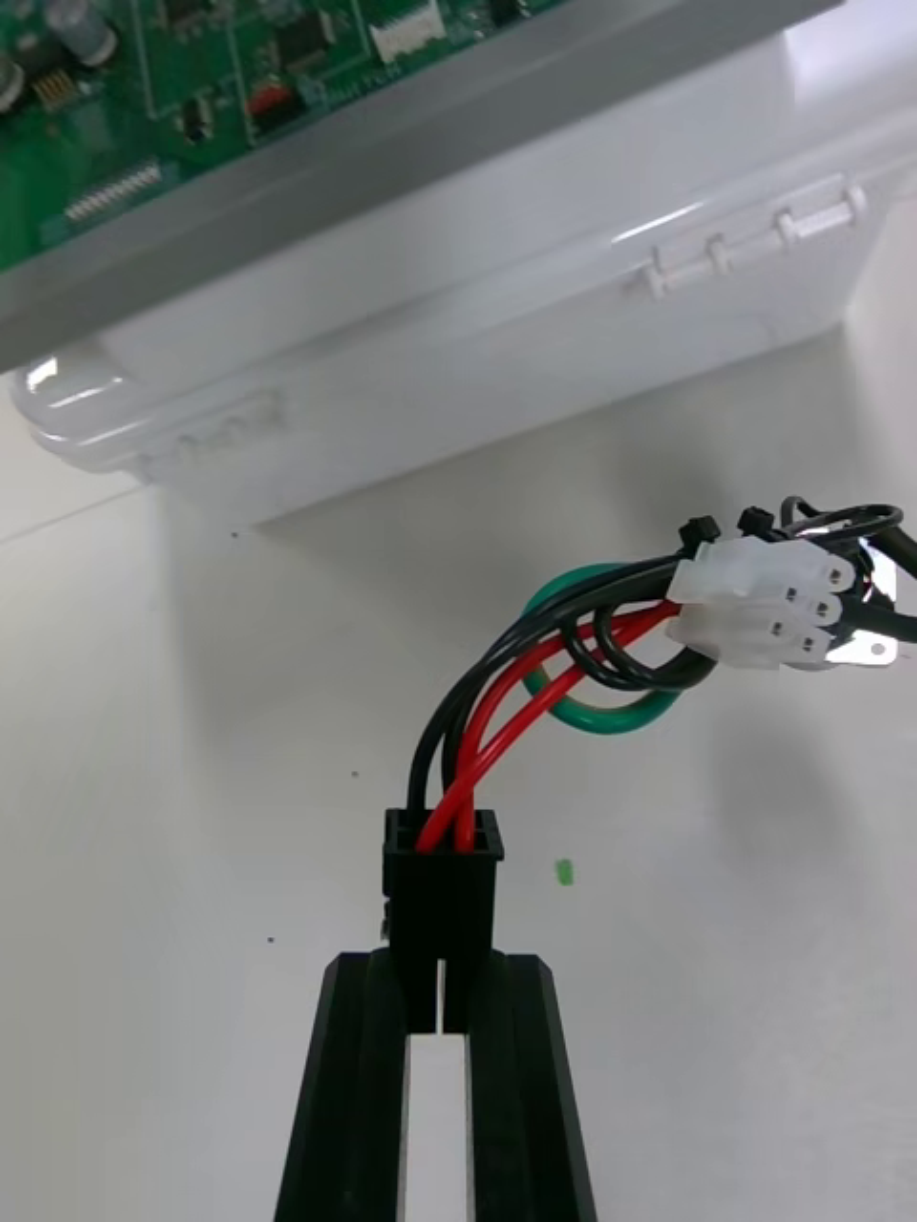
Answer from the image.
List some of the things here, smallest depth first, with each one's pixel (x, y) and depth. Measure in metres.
green circuit board: [182, 90], 0.149 m
white plastic box: [734, 209], 0.168 m
small green scrap: [564, 867], 0.252 m

